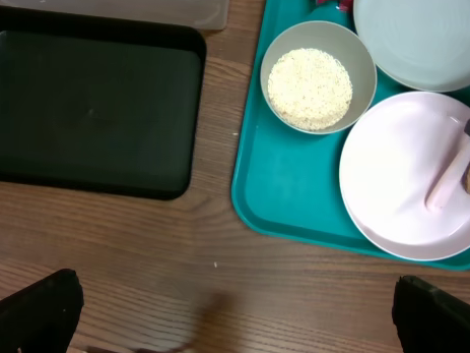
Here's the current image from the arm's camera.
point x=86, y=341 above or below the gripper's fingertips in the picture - Below
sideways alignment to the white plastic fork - 23.0 cm to the right
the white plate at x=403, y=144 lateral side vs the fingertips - Right
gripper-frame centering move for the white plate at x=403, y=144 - 19.1 cm to the right, 6.9 cm down
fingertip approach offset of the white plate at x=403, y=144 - 28.4 cm
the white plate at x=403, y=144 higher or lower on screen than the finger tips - Higher
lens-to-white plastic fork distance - 37.6 cm
